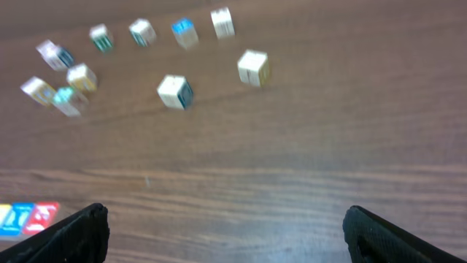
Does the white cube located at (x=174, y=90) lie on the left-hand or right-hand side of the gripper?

left

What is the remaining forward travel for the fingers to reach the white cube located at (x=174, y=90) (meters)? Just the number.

0.225

